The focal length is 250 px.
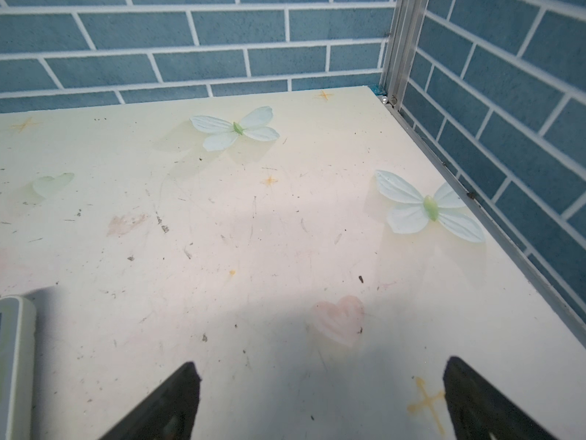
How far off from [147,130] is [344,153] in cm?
24.3

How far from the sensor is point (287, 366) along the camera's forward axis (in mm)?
149

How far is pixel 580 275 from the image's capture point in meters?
0.189

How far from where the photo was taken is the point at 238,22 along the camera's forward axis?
1.164ft

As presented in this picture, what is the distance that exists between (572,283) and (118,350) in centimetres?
36.2

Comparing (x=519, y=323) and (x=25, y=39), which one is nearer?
(x=519, y=323)

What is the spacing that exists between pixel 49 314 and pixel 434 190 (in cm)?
32.5

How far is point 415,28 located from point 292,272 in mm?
388

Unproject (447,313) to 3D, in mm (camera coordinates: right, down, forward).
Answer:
(110, 62, 164)

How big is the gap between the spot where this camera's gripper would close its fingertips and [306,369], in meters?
0.064

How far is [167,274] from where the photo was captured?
195 mm

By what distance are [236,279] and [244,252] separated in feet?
0.077

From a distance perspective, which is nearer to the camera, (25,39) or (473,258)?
(473,258)

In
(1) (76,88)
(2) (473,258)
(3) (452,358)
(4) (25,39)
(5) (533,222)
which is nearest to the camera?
(3) (452,358)

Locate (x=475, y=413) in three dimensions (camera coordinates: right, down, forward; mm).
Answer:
(54, 54, 66)

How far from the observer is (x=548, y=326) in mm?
154

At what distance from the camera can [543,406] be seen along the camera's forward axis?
126 mm

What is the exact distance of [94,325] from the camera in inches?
6.84

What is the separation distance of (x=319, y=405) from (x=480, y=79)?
1.130 ft

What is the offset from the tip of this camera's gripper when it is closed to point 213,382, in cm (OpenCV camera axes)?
(-5.4, 3.5, 5.5)

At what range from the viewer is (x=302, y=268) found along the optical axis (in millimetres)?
193

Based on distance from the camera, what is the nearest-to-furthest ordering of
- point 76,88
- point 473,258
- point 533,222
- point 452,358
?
point 452,358 < point 473,258 < point 533,222 < point 76,88

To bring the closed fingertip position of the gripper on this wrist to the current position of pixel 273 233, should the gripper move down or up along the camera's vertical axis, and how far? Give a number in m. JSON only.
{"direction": "up", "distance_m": 0.043}

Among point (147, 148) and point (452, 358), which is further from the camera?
point (147, 148)

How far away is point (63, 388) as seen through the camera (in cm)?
15.1

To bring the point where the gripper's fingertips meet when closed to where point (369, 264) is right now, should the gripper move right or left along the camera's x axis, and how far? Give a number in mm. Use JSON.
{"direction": "right", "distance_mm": 53}

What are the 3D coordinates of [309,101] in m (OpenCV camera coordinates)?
(0.026, -0.161, 0.370)
